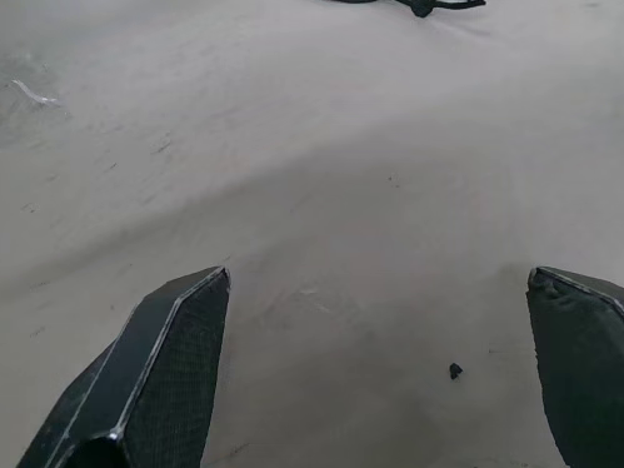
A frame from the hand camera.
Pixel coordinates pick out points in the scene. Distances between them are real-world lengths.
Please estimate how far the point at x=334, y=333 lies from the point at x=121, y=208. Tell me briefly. Around 0.067 metres, point to point.
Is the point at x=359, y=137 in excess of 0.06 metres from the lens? yes
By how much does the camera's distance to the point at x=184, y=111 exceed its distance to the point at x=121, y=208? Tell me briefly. About 0.024 metres.
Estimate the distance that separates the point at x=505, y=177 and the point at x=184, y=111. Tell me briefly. approx 0.099 metres
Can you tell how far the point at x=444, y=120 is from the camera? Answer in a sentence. The point at x=444, y=120 sits about 0.149 metres away.
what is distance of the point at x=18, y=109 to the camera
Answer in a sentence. It's roughly 0.160 metres from the lens.
